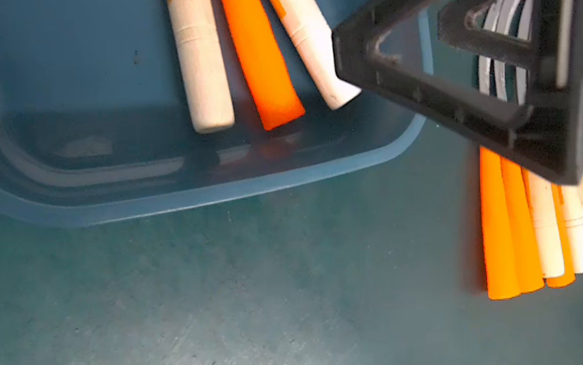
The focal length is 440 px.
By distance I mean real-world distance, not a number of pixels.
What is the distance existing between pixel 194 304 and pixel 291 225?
81mm

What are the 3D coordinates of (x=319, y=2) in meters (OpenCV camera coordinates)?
(0.020, -0.111, 0.317)

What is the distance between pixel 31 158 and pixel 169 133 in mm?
71

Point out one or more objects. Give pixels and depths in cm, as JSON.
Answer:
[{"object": "loose sickles", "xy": [533, 232], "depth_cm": 37.5}]

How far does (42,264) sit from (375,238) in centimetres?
21.6

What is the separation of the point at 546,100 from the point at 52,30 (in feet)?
0.778

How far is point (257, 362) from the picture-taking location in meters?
0.274

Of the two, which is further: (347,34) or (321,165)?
(321,165)

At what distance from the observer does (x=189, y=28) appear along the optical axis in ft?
0.836

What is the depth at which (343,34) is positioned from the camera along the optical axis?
0.134 m

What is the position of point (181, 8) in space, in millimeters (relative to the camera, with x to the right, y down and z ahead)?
(-59, -86, 256)

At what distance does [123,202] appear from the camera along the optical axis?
0.180 m

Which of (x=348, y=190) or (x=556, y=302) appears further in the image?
(x=556, y=302)

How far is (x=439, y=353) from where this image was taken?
0.344 m

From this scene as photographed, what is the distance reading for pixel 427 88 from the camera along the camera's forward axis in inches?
4.67

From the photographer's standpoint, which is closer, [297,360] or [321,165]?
[321,165]

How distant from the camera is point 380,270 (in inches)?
12.81

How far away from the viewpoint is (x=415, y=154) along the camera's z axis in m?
0.350
